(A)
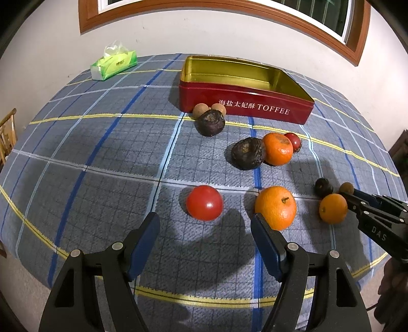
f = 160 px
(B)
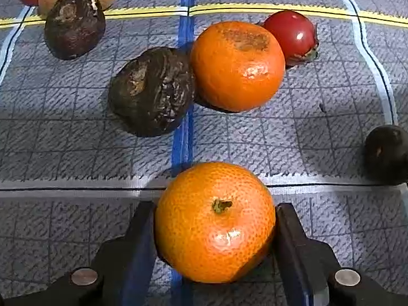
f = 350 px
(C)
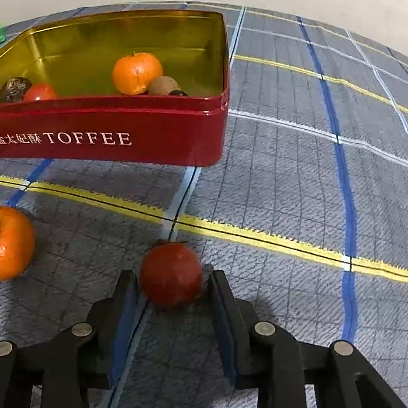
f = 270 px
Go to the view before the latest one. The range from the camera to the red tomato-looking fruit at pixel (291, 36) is 158 millimetres.
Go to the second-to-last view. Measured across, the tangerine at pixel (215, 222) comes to 39 millimetres.
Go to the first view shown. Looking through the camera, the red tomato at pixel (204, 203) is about 122 millimetres away.
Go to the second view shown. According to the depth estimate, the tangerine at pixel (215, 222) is 100 millimetres from the camera.
